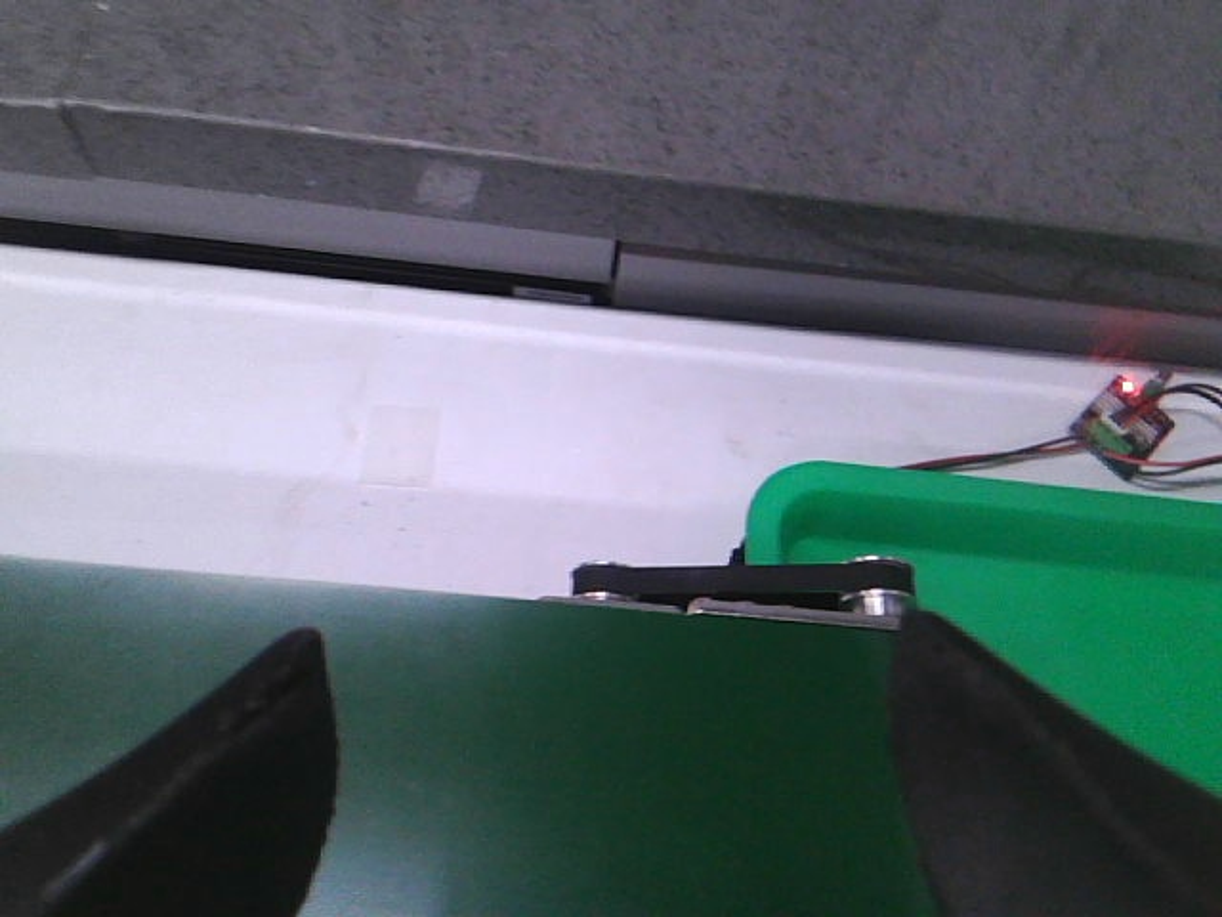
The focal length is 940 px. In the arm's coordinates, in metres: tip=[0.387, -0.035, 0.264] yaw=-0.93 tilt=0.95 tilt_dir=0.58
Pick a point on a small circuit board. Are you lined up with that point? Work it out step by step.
Small circuit board: pixel (1127, 409)
Going straight down, the gripper lands at: (575, 904)
Error right in the image ≈ 0.263 m
Error up in the image ≈ 0.221 m
Image right, in the arm's axes = (cos(yaw), sin(yaw)) = (cos(-0.93), sin(-0.93)) = (0.598, -0.802)
Image up, in the arm's axes = (-sin(yaw), cos(yaw)) = (0.802, 0.598)
Move = error right · image right + error up · image up = 0.263 · (0.598, -0.802) + 0.221 · (0.802, 0.598) = (0.335, -0.079) m
Goal = tip + move = (0.387, -0.035) + (0.335, -0.079) = (0.722, -0.114) m
Distance to move = √(0.335² + (-0.079)²) = 0.344 m
Lined up (within 0.02 m)? 0.344 ≥ 0.02, so no
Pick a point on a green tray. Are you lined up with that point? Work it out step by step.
Green tray: pixel (1032, 575)
Going straight down, the gripper lands at: (575, 904)
Error right in the image ≈ 0.199 m
Error up in the image ≈ 0.138 m
Image right, in the arm's axes = (cos(yaw), sin(yaw)) = (cos(-0.93), sin(-0.93)) = (0.598, -0.802)
Image up, in the arm's axes = (-sin(yaw), cos(yaw)) = (0.802, 0.598)
Move = error right · image right + error up · image up = 0.199 · (0.598, -0.802) + 0.138 · (0.802, 0.598) = (0.230, -0.077) m
Goal = tip + move = (0.387, -0.035) + (0.230, -0.077) = (0.617, -0.112) m
Distance to move = √(0.230² + (-0.077)²) = 0.243 m
Lined up (within 0.02 m)? 0.243 ≥ 0.02, so no
